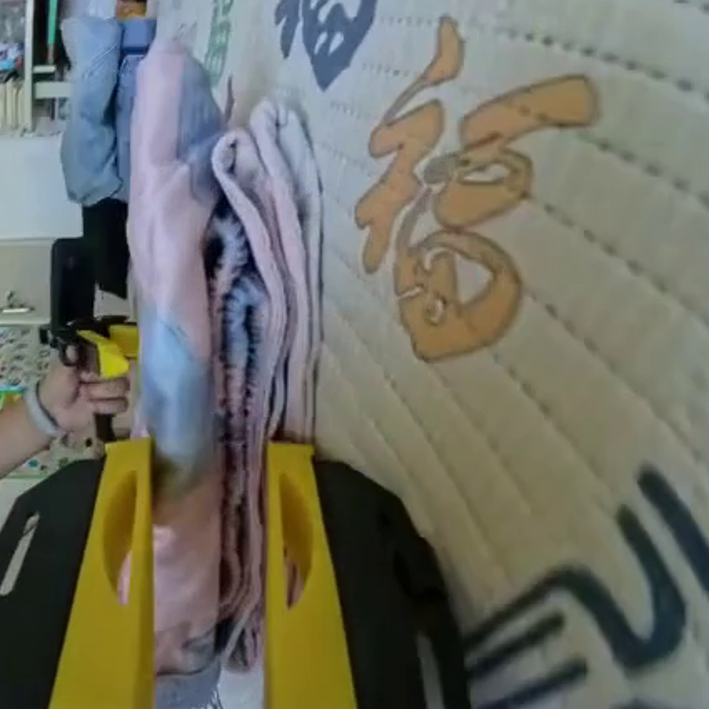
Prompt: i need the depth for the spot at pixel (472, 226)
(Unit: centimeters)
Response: Maybe 8.1 centimeters.

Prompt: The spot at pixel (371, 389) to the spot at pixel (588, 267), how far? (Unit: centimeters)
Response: About 5.9 centimeters.

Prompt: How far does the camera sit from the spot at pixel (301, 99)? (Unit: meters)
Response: 0.138 meters.

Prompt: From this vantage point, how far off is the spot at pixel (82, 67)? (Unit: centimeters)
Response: Somewhere near 46.2 centimeters.

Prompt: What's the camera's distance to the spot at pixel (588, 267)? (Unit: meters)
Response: Its depth is about 0.062 meters.

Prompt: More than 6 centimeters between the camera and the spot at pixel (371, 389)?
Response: Yes.

